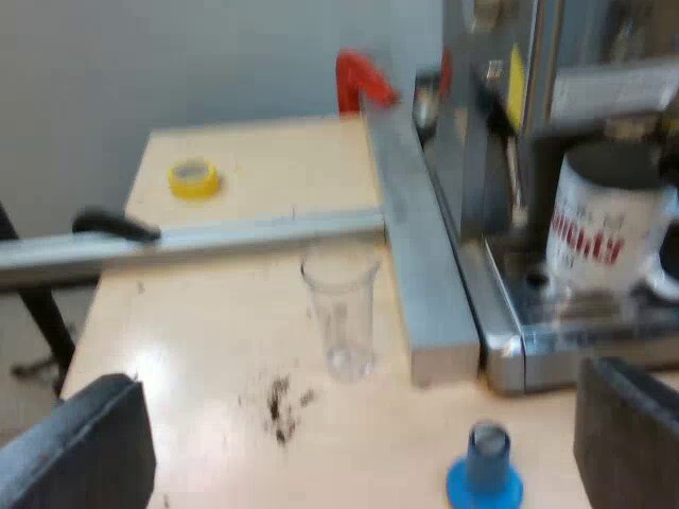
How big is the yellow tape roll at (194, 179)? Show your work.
True size ≈ 5.6 cm
Edges: (168, 179), (219, 179)
Size in the image = 219 - 168 = 51 px
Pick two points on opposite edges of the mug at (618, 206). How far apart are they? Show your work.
True size ≈ 11.2 cm
Edges: (610, 292), (625, 143)
Size in the image = √((625 - 610)² + (292 - 143)²) = 150 px
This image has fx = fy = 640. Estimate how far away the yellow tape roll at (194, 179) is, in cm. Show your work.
Distance = focal length × true size / size in the image = 640 × 5.6 / 51 = 70.3 cm
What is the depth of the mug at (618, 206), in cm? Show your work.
Distance = focal length × true size / size in the image = 640 × 11.2 / 150 = 47.8 cm
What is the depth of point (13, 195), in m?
1.034
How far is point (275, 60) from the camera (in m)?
0.901
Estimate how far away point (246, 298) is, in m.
0.599
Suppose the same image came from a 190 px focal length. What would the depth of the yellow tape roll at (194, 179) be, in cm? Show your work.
Distance = focal length × true size / size in the image = 190 × 5.6 / 51 = 20.9 cm
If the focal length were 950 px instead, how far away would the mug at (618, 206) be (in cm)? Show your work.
Distance = focal length × true size / size in the image = 950 × 11.2 / 150 = 70.9 cm
